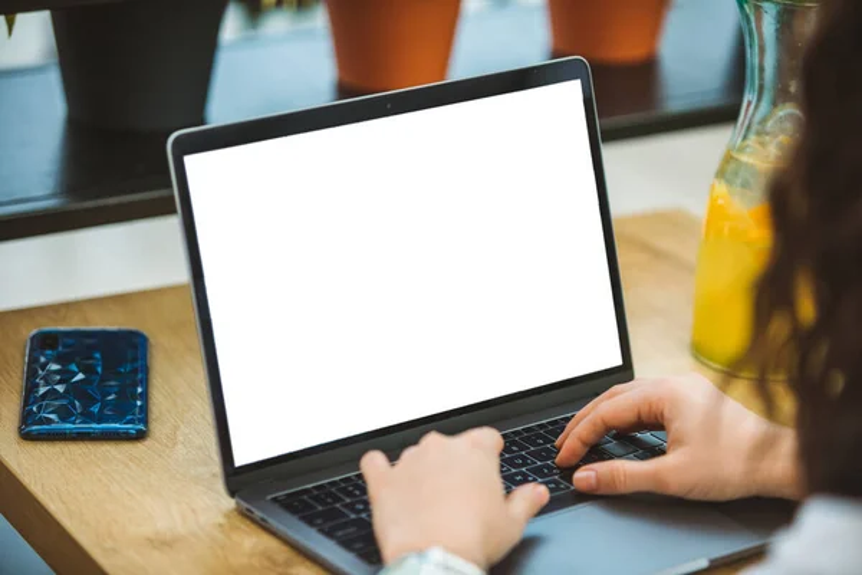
Question: Could you tell me whether the blank white laptop screen would fit into a gap 0.09 m wide? Reply YES or NO.
Answer: NO

Question: Could you tell me whether the smartphone would fit into a gap 0.04 m wide? Reply YES or NO.
Answer: NO

Question: Could you tell me whether the laptop screen bezel would fit into a gap 0.6 m wide? Reply YES or NO.
Answer: YES

Question: Longest visible extent of the orange juice in carafe at x=731, y=258 (m)? Just the number.
Answer: 0.146

